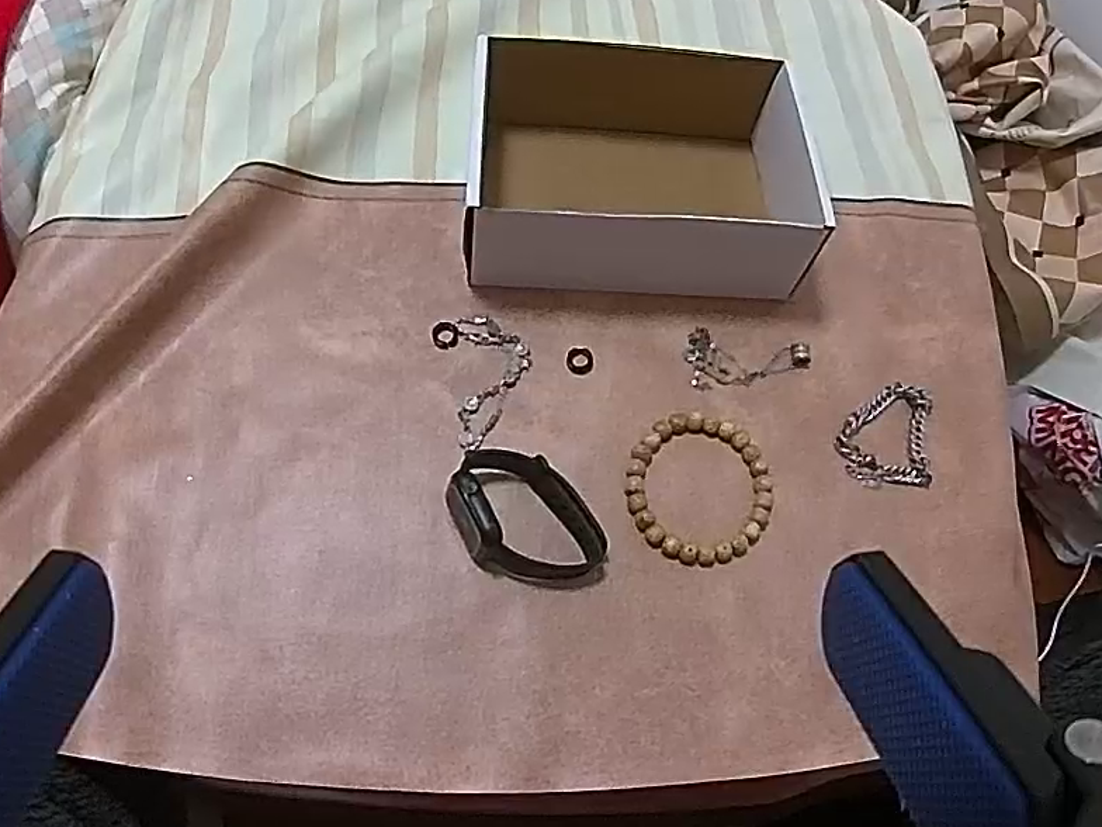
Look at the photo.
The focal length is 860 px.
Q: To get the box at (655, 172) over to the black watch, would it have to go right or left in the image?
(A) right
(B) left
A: B
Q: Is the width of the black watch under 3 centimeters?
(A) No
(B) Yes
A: A
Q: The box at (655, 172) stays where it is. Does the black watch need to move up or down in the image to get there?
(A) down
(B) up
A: B
